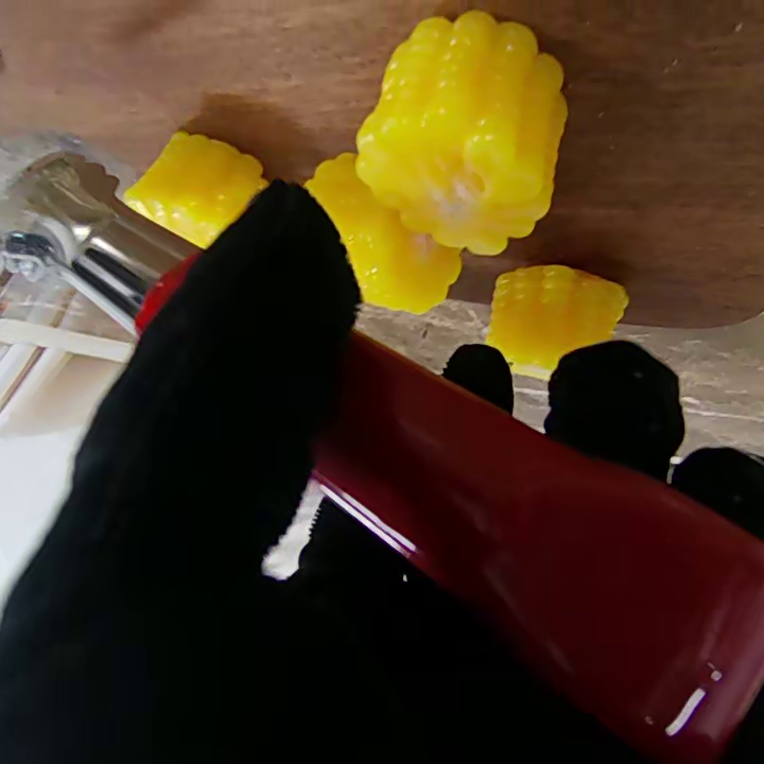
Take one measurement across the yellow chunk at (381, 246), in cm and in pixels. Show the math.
True size ≈ 5.3 cm
Endpoints: (308, 180), (440, 301)
Size in pixels = √((440 − 308)² + (301 − 180)²) = 179 px
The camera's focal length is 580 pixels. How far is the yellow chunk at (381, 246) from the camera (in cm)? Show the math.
Depth = focal length × true size / size in pixels = 580 × 5.3 / 179 = 17.2 cm
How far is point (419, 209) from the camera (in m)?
0.144
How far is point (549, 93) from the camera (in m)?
0.129
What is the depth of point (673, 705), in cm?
7.2
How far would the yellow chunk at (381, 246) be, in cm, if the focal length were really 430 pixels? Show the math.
Depth = focal length × true size / size in pixels = 430 × 5.3 / 179 = 12.7 cm
